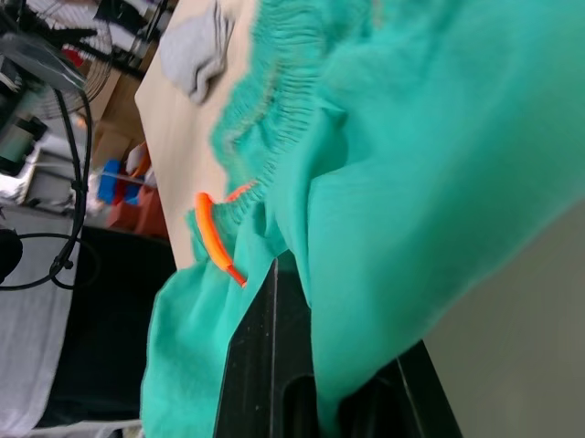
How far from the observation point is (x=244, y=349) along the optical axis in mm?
62

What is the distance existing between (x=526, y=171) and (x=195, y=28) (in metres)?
0.429

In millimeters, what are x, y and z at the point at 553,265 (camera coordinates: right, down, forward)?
(65, 12, 87)

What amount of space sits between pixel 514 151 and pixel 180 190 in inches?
12.87

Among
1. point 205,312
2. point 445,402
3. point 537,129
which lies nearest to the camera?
point 445,402

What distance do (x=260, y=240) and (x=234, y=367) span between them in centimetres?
6.0

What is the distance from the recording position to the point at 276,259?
0.076 meters

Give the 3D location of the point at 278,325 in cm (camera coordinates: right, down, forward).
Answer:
(-0.2, 2.0, 6.4)

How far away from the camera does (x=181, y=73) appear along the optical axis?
1.404 feet

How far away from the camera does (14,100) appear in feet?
0.894

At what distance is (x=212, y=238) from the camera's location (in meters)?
0.147

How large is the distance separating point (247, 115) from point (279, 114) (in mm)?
35

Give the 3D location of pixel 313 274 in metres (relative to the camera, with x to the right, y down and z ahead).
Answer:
(0.004, 0.012, 0.074)

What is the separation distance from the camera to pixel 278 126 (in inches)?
6.10

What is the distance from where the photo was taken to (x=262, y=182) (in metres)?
0.151

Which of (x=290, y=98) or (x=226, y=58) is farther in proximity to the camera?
(x=226, y=58)

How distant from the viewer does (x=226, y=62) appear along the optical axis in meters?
0.351

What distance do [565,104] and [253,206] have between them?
0.337 feet

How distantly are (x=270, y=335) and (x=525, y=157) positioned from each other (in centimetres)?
8.5

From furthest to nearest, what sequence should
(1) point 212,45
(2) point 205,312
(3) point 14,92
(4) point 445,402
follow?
(1) point 212,45
(3) point 14,92
(2) point 205,312
(4) point 445,402

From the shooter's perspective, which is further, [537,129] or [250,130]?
[250,130]

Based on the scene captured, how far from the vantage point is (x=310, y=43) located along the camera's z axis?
0.142m
